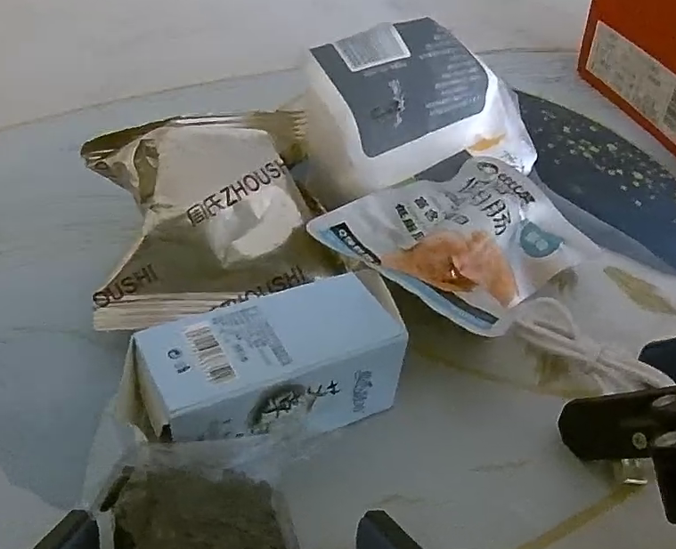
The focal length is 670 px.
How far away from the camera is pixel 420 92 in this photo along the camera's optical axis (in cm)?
26.8

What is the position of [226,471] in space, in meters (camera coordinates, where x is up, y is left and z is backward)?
(-0.044, 0.025, -0.145)

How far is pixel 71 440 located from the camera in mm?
180

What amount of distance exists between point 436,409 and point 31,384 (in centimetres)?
12.9

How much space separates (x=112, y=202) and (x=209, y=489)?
165 mm

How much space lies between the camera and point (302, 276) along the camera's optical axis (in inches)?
8.77

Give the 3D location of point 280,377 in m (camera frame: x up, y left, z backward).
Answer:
(-0.026, 0.015, -0.169)

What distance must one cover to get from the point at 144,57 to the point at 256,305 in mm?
263

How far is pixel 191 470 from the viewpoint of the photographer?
144 millimetres

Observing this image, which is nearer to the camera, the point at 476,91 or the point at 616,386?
the point at 616,386

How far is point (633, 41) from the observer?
0.388 meters

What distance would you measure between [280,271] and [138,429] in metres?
0.079

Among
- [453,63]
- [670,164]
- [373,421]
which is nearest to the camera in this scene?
[373,421]

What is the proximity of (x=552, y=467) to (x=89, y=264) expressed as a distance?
17.8 cm

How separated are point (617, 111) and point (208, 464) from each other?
378 mm

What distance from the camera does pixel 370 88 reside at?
249mm

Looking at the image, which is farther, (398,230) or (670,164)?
(670,164)

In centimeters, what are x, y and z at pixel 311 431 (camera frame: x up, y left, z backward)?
(-4.5, 0.7, -18.7)

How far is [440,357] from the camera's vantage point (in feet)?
0.730

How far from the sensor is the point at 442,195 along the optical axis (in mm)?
262

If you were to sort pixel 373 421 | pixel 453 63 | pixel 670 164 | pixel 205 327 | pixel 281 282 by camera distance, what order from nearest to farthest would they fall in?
pixel 205 327, pixel 373 421, pixel 281 282, pixel 453 63, pixel 670 164

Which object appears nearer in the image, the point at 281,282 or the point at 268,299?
the point at 268,299

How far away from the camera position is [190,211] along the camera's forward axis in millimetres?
210
